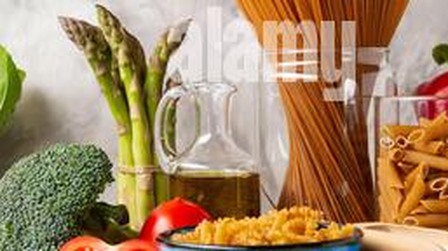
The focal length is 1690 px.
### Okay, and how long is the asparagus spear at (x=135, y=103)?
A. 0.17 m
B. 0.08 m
A

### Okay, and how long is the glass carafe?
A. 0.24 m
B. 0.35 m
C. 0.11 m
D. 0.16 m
C

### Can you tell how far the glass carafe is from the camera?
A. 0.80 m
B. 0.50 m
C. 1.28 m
C

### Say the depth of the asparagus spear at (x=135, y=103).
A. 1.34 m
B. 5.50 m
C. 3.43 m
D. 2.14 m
A

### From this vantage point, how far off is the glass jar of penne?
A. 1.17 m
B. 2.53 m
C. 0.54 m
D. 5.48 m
A

